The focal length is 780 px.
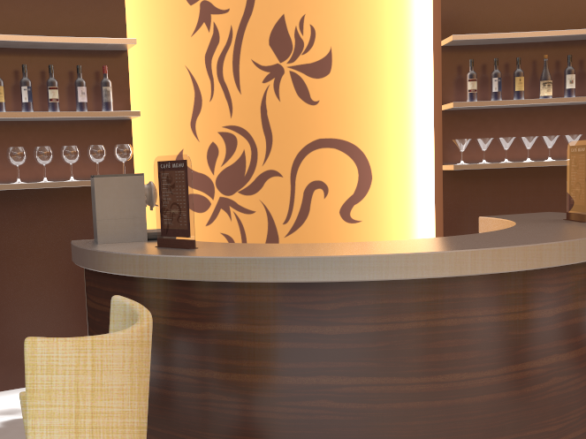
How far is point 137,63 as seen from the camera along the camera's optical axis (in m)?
5.90

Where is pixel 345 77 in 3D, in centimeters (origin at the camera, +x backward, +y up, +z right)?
(-631, 112, 41)

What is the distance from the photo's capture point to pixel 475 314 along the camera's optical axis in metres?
3.12

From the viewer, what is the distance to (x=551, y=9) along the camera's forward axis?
572 cm

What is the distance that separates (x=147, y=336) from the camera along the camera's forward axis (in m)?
2.35

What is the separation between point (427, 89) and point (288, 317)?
12.7 ft

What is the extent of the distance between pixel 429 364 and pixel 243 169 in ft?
11.0

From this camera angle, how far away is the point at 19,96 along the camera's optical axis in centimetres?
481

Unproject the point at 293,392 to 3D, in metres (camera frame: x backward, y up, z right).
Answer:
(-3.08, -0.69, 0.00)

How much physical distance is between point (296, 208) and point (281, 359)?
3.25m

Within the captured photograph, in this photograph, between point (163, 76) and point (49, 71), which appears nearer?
point (49, 71)

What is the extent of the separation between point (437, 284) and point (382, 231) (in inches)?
134

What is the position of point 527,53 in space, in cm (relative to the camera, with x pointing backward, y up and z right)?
(-573, 116, 164)

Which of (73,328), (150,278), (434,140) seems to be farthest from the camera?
(434,140)

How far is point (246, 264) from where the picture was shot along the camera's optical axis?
120 inches

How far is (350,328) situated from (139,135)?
338 centimetres

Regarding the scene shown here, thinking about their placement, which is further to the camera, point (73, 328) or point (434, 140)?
point (434, 140)

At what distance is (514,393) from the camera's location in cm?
321

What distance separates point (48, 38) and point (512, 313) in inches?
123

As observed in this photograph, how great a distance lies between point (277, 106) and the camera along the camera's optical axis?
6.18 meters

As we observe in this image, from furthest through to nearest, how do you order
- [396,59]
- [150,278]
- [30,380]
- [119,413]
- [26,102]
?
[396,59], [26,102], [150,278], [119,413], [30,380]

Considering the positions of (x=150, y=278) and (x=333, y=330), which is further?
(x=150, y=278)

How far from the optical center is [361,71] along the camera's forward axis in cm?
634
